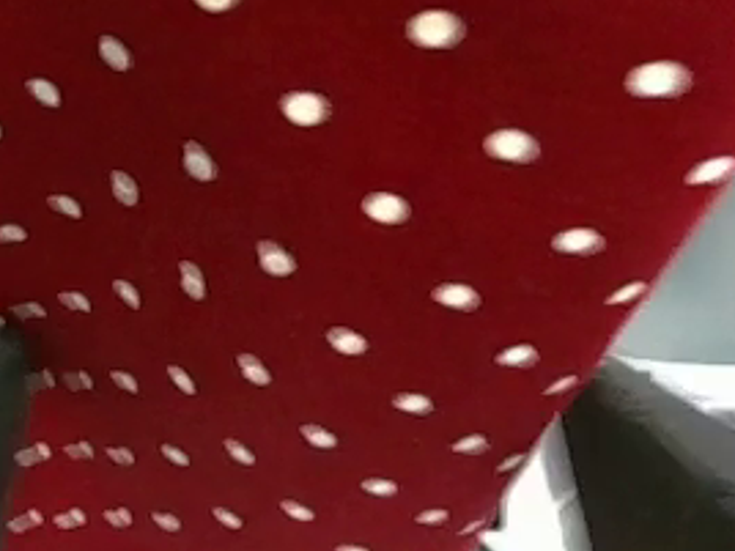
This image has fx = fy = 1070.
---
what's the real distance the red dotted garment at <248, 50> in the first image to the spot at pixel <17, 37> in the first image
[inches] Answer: 1.0 in
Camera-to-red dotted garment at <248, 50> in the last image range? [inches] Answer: 3.6 in
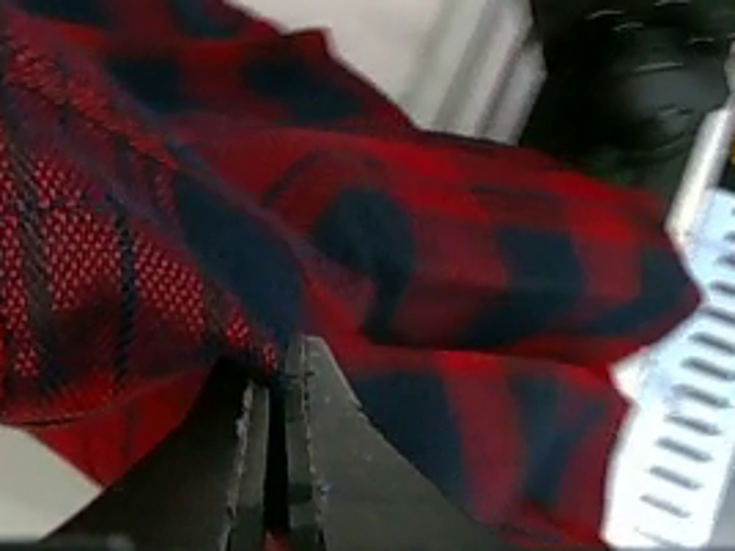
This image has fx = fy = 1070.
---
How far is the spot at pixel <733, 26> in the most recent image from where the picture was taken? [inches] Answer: 12.2 in
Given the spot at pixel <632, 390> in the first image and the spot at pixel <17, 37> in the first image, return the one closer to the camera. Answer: the spot at pixel <17, 37> in the first image
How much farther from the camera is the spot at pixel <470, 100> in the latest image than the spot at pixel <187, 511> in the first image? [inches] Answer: 11.9 in
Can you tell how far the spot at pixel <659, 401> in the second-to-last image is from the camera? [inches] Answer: 4.7 in
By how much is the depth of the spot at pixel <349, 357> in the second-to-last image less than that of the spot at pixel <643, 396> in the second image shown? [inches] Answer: 11.7 in
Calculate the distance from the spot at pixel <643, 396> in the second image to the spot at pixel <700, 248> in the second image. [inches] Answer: 2.5 in
